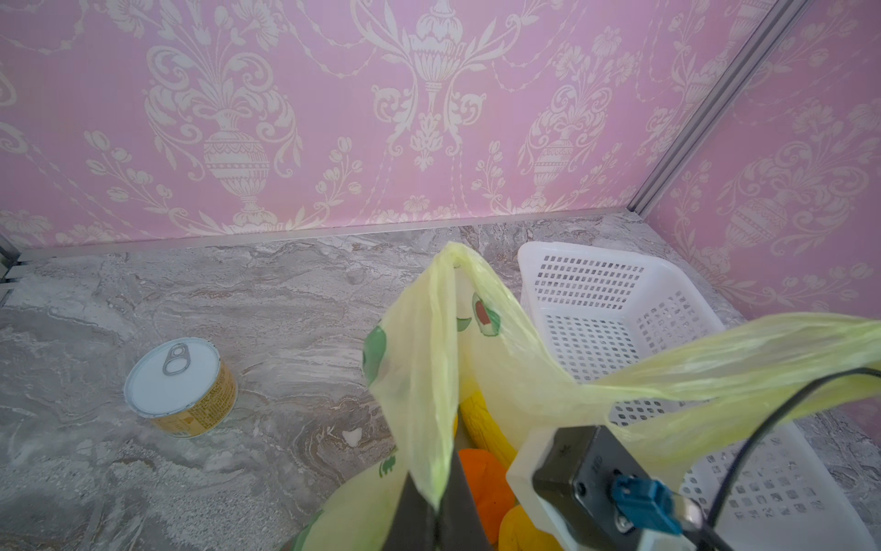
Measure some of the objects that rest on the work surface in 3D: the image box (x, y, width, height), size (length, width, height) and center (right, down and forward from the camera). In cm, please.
tin can: [124, 337, 113, 101]; [7.9, 7.1, 6.1]; [-25.6, 11.2, 31.7] cm

